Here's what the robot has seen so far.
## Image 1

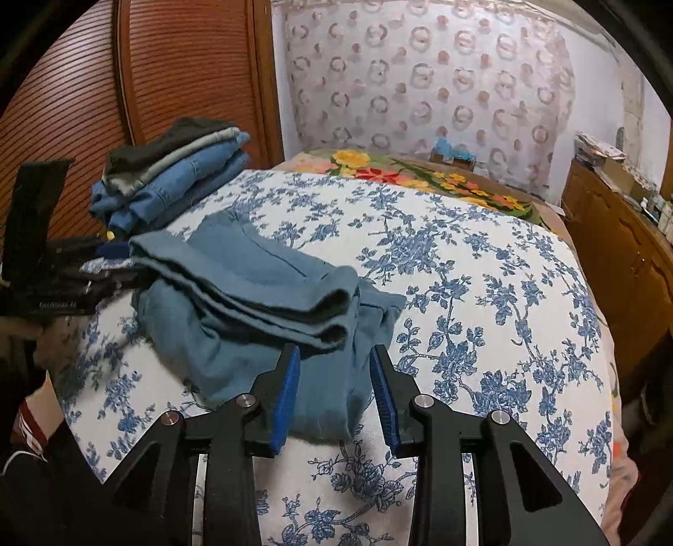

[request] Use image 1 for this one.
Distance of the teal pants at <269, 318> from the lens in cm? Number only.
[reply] 16.2
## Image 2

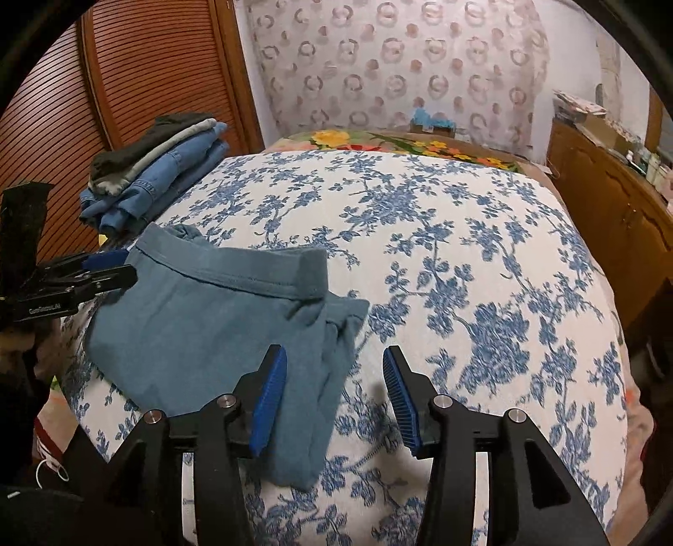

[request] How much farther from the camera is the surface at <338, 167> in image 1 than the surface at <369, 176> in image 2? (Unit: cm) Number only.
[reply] 85.1
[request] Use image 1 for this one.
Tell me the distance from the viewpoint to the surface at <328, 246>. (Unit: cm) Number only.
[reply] 28.1
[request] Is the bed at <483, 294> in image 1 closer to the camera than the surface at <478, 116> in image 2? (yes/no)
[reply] Yes.
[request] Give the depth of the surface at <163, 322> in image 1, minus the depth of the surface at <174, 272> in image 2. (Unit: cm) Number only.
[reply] -4.7
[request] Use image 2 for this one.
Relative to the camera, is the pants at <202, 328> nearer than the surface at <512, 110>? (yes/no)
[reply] Yes.
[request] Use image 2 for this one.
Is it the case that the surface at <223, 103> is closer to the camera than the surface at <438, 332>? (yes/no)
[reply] No.
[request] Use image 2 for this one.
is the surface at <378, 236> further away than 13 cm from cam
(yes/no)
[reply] Yes.
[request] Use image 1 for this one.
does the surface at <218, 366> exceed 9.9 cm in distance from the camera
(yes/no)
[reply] Yes.
